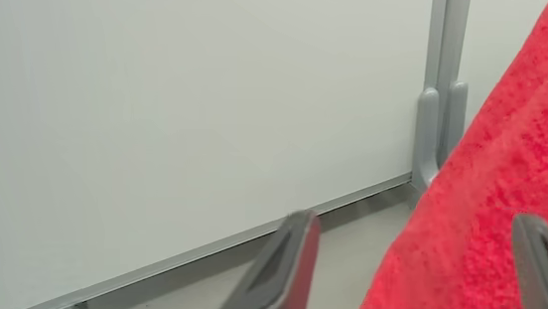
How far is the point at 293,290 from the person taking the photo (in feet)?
0.281

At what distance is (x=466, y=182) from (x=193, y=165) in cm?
49.0

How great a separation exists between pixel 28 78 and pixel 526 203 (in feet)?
1.635

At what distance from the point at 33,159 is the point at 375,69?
0.437 meters

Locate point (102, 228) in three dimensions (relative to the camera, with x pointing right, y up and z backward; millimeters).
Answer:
(-200, -90, -641)

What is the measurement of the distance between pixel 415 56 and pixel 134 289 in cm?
54.8

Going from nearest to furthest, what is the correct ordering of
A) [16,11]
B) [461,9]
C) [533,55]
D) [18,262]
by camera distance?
[533,55]
[16,11]
[18,262]
[461,9]

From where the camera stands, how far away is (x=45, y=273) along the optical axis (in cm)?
63.5

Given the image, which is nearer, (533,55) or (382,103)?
(533,55)

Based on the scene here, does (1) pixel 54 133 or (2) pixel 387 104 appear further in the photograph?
(2) pixel 387 104

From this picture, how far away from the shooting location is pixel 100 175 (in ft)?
2.005

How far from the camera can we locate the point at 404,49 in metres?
0.719

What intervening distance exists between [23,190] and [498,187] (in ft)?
1.744

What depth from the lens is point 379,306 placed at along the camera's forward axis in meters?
0.234

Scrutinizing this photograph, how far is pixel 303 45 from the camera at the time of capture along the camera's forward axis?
2.123 ft

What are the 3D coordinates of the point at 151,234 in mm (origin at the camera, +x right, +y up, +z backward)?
(-153, -105, -675)

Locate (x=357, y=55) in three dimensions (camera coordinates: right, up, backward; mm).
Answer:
(119, 141, -688)

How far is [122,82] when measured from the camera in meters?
0.576

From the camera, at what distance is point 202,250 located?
28.42 inches

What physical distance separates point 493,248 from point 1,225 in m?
0.554

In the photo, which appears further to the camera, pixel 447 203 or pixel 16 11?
pixel 16 11

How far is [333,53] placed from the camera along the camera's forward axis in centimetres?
67.0

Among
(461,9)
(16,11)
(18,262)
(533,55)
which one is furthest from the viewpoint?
(461,9)
